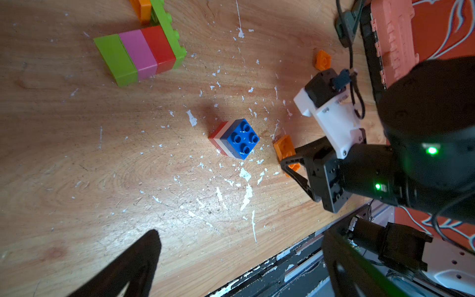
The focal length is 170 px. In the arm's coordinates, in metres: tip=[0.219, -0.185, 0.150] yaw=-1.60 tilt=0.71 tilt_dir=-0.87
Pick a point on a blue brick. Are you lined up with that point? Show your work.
Blue brick: pixel (243, 138)
Where the gripper would land if lowered straight down: (182, 185)
Error right in the image ≈ 0.052 m
Error up in the image ≈ 0.054 m
Image right, in the arm's axes = (cos(yaw), sin(yaw)) = (cos(-1.60), sin(-1.60)) = (-0.029, -1.000)
Image up, in the arm's axes = (-sin(yaw), cos(yaw)) = (1.000, -0.029)
Move = error right × image right + error up × image up = 0.052 × (-0.029, -1.000) + 0.054 × (1.000, -0.029) = (0.052, -0.054) m
New position = tip + move = (0.219, -0.185) + (0.052, -0.054) = (0.271, -0.239) m
Distance to move = √(0.052² + (-0.054)²) = 0.075 m
Lined up (within 0.02 m)? 0.075 ≥ 0.02, so no
